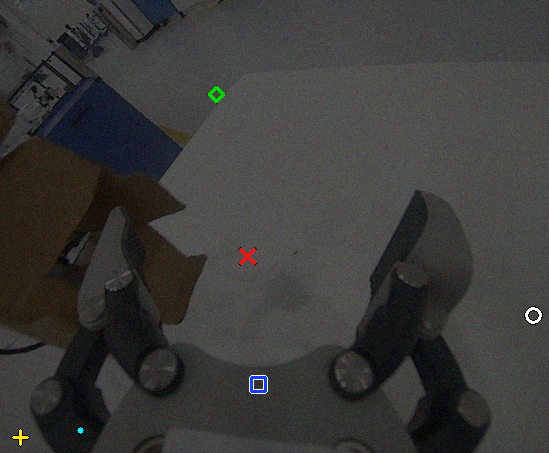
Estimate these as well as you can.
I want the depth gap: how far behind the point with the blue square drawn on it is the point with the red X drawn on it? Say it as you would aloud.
Thirty-seven centimetres.

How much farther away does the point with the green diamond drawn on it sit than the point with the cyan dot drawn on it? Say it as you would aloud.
Two hundred twenty centimetres.

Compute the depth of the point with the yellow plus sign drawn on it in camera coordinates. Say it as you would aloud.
One hundred forty-six centimetres.

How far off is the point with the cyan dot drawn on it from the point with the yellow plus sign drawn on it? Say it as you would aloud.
Two hundred thirty-eight centimetres.

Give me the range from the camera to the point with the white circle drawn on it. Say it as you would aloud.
Twenty-five centimetres.

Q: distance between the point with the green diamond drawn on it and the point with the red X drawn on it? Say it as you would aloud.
Two hundred twenty-seven centimetres.

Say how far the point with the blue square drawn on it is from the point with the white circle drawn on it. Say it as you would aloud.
Thirty-one centimetres.

